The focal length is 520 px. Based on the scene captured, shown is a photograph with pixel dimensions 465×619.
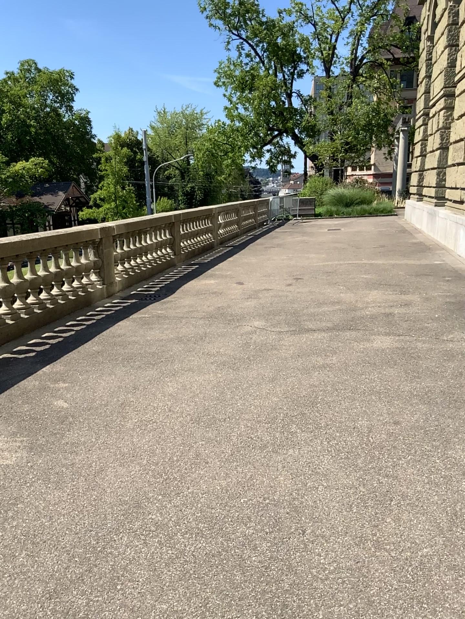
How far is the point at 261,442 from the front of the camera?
3053 millimetres

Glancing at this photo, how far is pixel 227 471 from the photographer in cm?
275

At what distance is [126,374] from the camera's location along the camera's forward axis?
4312 millimetres

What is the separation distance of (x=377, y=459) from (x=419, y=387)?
1136 mm

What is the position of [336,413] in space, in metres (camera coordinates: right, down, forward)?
(0.69, 0.73, 3.40)

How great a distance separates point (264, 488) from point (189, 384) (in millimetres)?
1535

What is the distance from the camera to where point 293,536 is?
7.27 ft

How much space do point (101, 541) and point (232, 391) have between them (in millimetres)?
1726

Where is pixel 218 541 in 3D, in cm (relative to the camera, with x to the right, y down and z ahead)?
(-6, 103, 221)

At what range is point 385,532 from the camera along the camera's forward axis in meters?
2.22

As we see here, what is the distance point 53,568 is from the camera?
210cm

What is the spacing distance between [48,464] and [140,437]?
546mm

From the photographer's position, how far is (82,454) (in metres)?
3.01

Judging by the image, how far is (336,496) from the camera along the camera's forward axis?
2.49m

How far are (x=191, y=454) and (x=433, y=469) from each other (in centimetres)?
131

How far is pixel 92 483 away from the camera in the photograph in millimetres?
2701

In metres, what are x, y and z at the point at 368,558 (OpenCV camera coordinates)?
(0.55, 1.03, 2.08)
